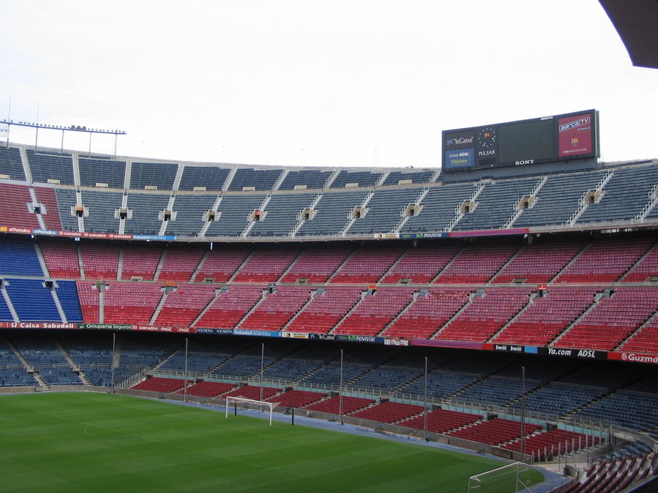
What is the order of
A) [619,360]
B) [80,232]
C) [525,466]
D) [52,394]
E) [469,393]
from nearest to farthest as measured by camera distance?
1. [525,466]
2. [619,360]
3. [469,393]
4. [52,394]
5. [80,232]

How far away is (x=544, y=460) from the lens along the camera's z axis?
3557 cm

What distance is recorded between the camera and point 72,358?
6129 centimetres

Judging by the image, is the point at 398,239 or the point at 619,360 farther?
the point at 398,239

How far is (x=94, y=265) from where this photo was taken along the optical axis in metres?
67.6

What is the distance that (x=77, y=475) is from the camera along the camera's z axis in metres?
29.7

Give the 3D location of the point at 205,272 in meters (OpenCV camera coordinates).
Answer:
(-12.77, 2.68, 67.63)

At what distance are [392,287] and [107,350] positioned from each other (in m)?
28.7

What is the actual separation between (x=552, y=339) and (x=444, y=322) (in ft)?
29.9

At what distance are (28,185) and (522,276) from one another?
1992 inches

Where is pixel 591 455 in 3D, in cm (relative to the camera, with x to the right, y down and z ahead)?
(1352, 1075, 3393)

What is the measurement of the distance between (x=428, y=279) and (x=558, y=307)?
1234cm

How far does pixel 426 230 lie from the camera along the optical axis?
57086 millimetres

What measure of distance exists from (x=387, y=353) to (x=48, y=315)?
102ft

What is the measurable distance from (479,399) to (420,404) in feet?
13.7

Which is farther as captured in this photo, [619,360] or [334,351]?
[334,351]

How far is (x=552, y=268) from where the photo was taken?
5022 centimetres

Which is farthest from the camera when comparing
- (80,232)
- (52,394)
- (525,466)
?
(80,232)

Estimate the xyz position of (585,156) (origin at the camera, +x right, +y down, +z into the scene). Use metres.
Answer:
(21.00, -7.41, 54.42)

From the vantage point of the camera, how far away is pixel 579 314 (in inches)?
1759

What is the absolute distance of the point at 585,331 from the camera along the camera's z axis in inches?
1668

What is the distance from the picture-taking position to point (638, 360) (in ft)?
121

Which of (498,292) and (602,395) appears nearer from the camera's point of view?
(602,395)
